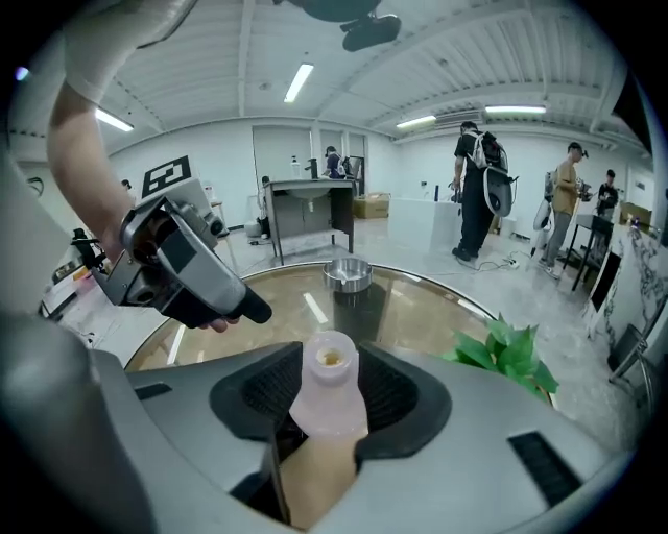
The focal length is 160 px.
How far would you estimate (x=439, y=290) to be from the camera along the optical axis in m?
0.27

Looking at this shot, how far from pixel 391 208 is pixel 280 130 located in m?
3.77

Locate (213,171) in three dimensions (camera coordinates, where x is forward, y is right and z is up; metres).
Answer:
(2.903, -2.767, 2.216)

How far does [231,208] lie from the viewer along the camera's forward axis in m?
3.42

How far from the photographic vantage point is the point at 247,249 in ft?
6.96

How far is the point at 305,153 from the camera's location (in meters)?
3.88

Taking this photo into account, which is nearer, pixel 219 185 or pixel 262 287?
pixel 262 287

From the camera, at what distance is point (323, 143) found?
3938mm

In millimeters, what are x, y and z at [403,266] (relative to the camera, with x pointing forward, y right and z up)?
(1382, 682, -17)

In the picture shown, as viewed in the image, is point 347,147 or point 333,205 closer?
point 333,205

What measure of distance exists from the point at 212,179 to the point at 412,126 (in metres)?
5.93

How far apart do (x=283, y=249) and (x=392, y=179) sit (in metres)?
5.29

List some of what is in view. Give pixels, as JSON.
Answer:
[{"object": "small container", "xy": [329, 402]}]

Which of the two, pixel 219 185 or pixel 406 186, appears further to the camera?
pixel 406 186

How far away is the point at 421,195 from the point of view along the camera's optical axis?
15.556ft

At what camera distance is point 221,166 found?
9.690 feet

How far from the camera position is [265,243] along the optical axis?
2.33m

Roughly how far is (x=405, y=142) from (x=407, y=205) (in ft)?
15.88
